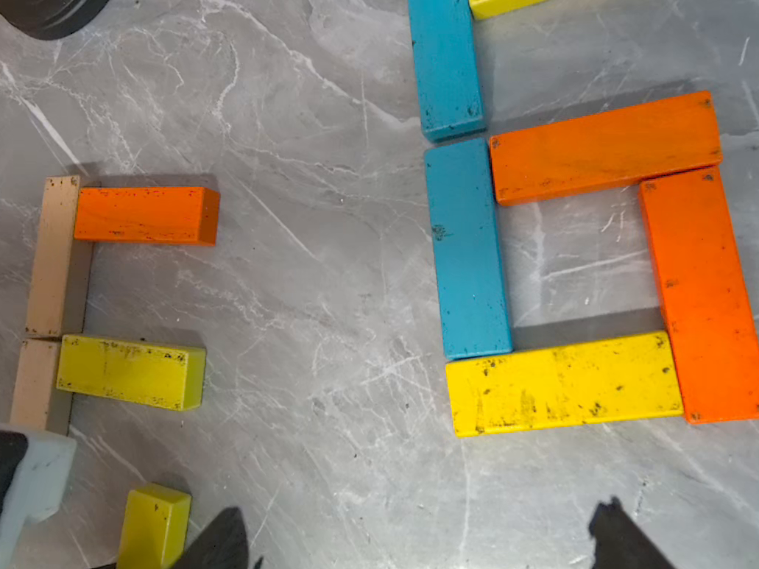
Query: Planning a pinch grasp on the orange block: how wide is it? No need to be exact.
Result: 3 centimetres
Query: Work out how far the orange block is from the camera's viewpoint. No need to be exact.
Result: 28 centimetres
